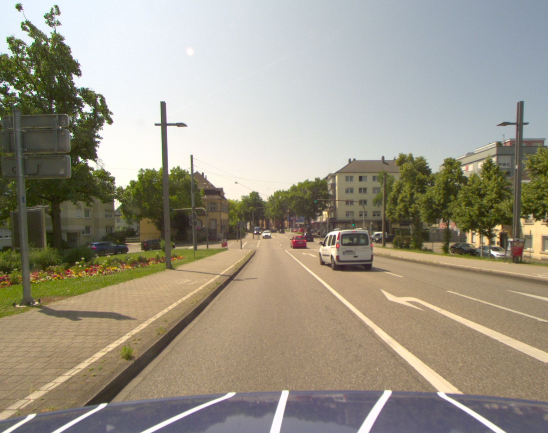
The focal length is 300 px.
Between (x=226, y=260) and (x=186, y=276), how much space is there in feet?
27.6

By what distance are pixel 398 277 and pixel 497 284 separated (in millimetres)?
3142

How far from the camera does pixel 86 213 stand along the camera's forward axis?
50491 millimetres

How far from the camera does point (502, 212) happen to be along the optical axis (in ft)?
62.2

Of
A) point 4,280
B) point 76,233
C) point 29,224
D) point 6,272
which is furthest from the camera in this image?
point 76,233

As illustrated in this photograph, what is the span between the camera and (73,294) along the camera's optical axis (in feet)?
27.2

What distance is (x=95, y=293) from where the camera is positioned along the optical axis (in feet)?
27.8

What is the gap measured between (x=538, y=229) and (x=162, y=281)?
35.8 m

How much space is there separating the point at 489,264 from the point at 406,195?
20.9 m

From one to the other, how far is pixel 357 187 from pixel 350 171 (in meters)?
4.24

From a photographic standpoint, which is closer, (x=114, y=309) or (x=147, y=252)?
(x=114, y=309)

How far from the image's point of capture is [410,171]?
113 feet

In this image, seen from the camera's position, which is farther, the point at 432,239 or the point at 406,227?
the point at 406,227

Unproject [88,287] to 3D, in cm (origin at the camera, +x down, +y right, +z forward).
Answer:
(223, -575, 955)

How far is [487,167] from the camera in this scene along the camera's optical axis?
841 inches

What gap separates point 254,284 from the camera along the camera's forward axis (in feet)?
35.6

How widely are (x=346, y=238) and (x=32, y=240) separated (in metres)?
15.0

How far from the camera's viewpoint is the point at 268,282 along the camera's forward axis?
438 inches

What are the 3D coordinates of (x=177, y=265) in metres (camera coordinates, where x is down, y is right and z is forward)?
(2.71, -5.25, 16.61)

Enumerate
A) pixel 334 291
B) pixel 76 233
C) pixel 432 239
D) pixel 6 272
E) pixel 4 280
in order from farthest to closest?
pixel 432 239
pixel 76 233
pixel 6 272
pixel 4 280
pixel 334 291

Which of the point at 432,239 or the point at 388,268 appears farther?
the point at 432,239

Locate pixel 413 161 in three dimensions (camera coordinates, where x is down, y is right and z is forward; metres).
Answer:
(-6.49, 16.67, 35.90)

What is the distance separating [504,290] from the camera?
340 inches
